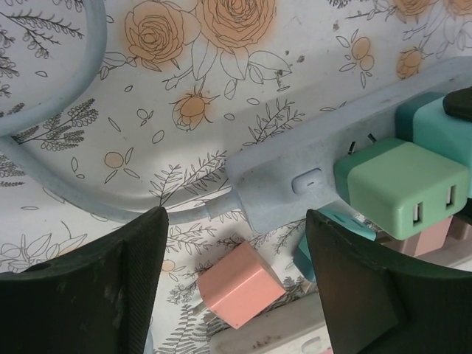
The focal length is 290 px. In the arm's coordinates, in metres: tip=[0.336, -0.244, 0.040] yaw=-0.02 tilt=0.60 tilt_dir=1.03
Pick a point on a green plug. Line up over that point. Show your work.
Green plug: at (405, 187)
Going straight down, the gripper lands at: (225, 199)
Gap right in the picture ≈ 0.062 m
Gap up in the picture ≈ 0.023 m
Picture right, in the arm's axes = (cos(yaw), sin(yaw)) = (cos(-0.02), sin(-0.02)) = (1.000, -0.020)
Picture up, in the arm's axes = (-sin(yaw), cos(yaw)) = (0.020, 1.000)
Move = gap right × picture right + gap up × picture up = 0.062 × (1.000, -0.020) + 0.023 × (0.020, 1.000) = (0.062, 0.022) m
New position = tip + move = (0.336, -0.244) + (0.062, 0.022) = (0.398, -0.222) m
Length of the move = √(0.062² + 0.022²) = 0.066 m
Lined up to begin with (within 0.02 m)? 0.066 ≥ 0.02, so no
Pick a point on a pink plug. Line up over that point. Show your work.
Pink plug: at (241, 284)
Going straight down, the gripper lands at: (225, 199)
Gap right in the picture ≈ 0.005 m
Gap up in the picture ≈ -0.052 m
Picture right, in the arm's axes = (cos(yaw), sin(yaw)) = (cos(-0.02), sin(-0.02)) = (1.000, -0.020)
Picture up, in the arm's axes = (-sin(yaw), cos(yaw)) = (0.020, 1.000)
Move = gap right × picture right + gap up × picture up = 0.005 × (1.000, -0.020) + (-0.052) × (0.020, 1.000) = (0.004, -0.052) m
New position = tip + move = (0.336, -0.244) + (0.004, -0.052) = (0.340, -0.296) m
Length of the move = √(0.004² + (-0.052)²) = 0.052 m
Lined up to begin with (within 0.02 m)? 0.052 ≥ 0.02, so no
